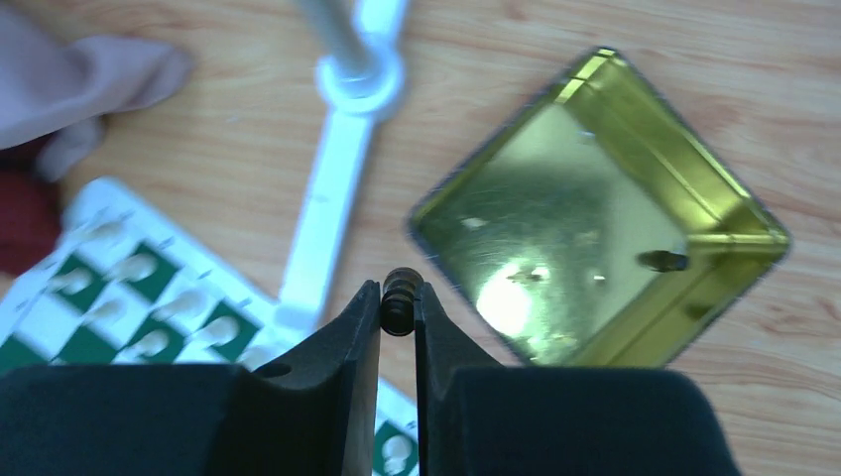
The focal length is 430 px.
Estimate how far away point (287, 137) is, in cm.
31.4
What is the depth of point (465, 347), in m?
0.087
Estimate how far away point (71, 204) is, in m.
0.314
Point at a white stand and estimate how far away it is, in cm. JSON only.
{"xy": [360, 74], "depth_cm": 26.6}
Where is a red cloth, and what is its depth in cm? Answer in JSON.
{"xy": [30, 225], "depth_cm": 28.5}
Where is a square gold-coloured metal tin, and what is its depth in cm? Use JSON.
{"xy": [600, 237], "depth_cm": 30.4}
